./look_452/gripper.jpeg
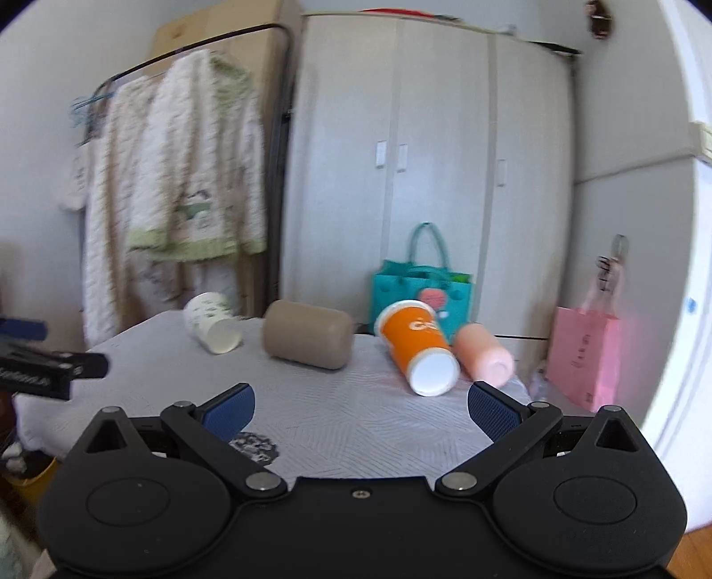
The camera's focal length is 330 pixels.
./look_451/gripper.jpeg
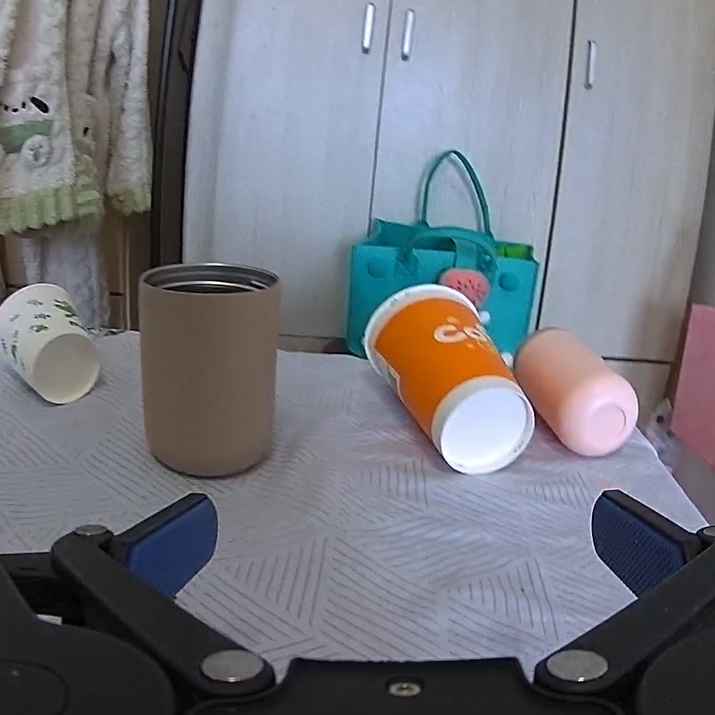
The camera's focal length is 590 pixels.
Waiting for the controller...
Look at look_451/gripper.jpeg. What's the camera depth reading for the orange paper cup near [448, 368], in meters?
0.343 meters
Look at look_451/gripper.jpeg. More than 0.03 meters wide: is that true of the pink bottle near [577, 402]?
yes
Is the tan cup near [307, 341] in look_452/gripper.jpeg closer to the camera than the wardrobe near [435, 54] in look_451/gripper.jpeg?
yes
